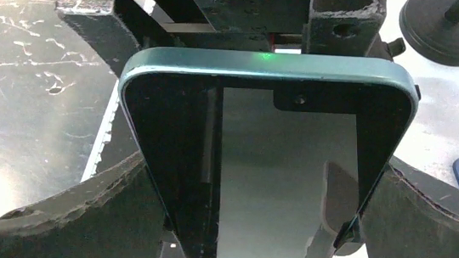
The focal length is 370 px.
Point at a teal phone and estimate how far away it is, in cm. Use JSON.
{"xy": [246, 118], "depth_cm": 8.9}
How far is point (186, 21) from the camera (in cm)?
15.6
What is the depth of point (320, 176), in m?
0.107
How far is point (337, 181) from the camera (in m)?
0.108
